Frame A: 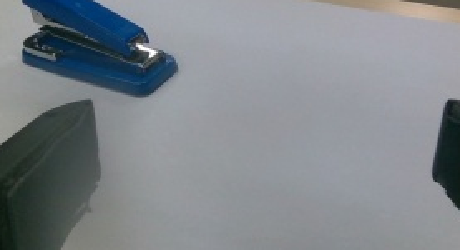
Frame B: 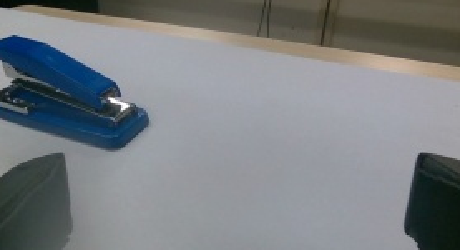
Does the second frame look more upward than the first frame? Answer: yes
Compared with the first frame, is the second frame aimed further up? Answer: yes
